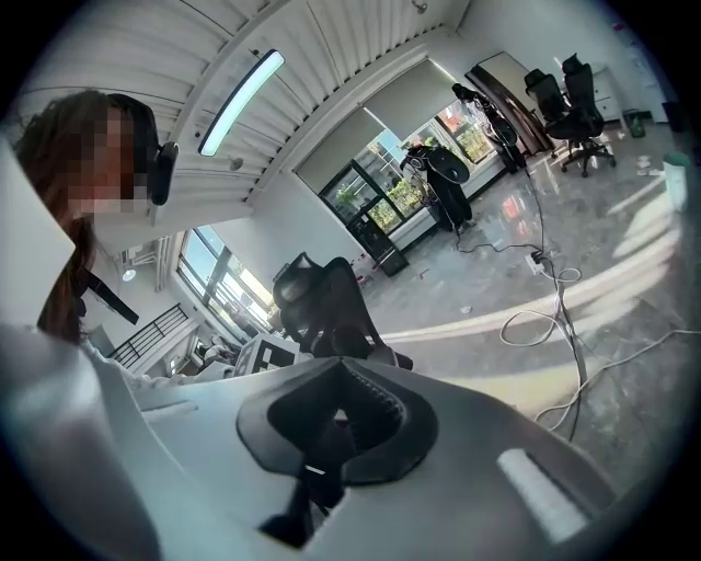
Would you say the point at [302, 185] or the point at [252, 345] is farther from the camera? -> point at [302, 185]
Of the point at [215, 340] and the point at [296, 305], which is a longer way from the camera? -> point at [215, 340]
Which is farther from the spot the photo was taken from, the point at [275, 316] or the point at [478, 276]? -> point at [275, 316]
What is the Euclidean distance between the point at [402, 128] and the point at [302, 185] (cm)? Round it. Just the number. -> 212
